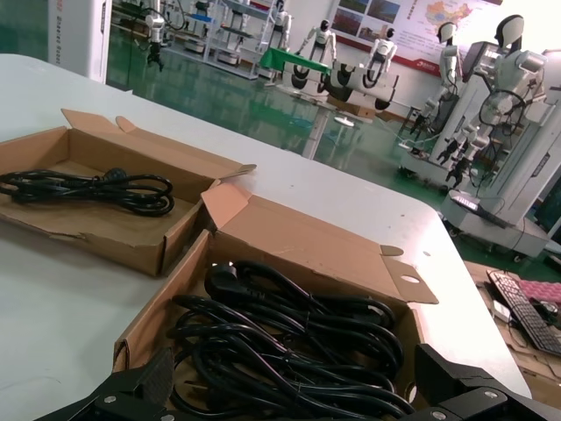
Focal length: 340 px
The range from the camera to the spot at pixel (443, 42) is 2.66 metres.
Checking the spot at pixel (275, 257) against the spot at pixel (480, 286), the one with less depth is the spot at pixel (275, 257).
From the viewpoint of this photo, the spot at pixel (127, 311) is 0.32 metres away.
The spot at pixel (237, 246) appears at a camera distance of 0.38 metres.
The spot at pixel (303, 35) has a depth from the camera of 4.55 metres.
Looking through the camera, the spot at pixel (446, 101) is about 2.66 metres away.
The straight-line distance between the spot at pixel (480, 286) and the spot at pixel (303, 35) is 4.23 metres.
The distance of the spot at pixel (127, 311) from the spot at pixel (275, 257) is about 0.16 metres.
